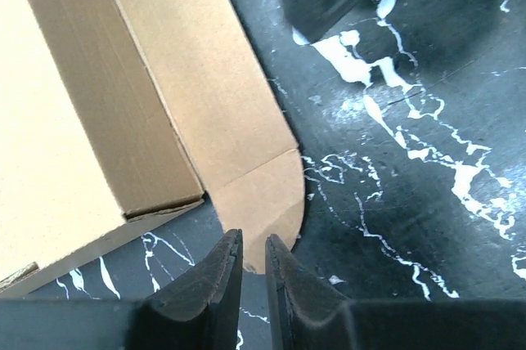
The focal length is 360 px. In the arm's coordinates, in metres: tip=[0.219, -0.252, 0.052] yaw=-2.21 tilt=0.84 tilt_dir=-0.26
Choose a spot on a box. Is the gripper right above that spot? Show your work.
Box: at (87, 123)
Where the gripper would land: (275, 227)
Gap right in the picture ~ -0.061 m
Gap up in the picture ~ 0.048 m
Picture right, in the arm's axes = (cos(yaw), sin(yaw)) = (cos(-2.21), sin(-2.21)) = (-0.597, -0.803)
Picture up, in the arm's axes = (-sin(yaw), cos(yaw)) = (0.803, -0.597)
Move = gap right * picture right + gap up * picture up = -0.061 * (-0.597, -0.803) + 0.048 * (0.803, -0.597) = (0.075, 0.020) m
New position = tip + move = (0.219, -0.252) + (0.075, 0.020) = (0.294, -0.232) m
Distance to move = sqrt(0.075**2 + 0.020**2) = 0.078 m
Lined up (within 0.02 m)? 0.078 >= 0.02, so no
